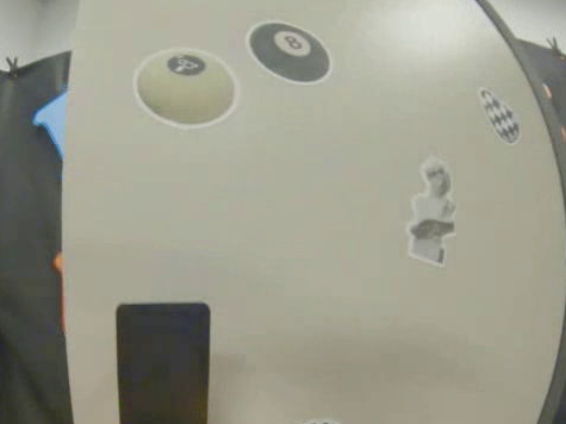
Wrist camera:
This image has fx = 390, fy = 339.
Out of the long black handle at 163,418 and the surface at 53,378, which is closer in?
long black handle at 163,418
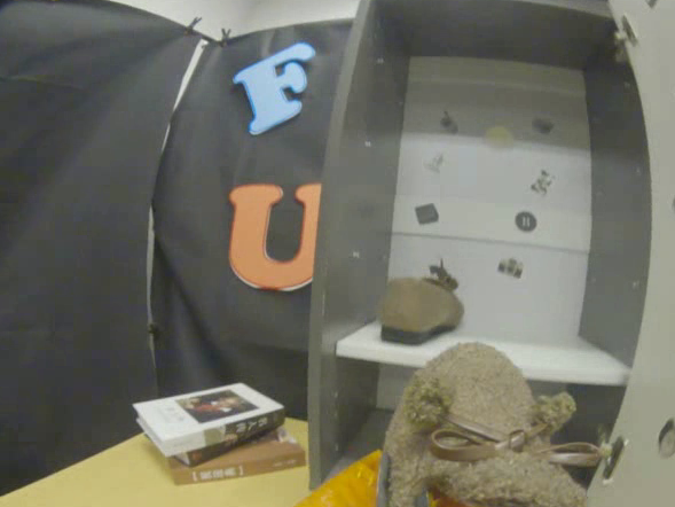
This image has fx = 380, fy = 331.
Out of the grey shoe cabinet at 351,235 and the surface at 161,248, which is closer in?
grey shoe cabinet at 351,235
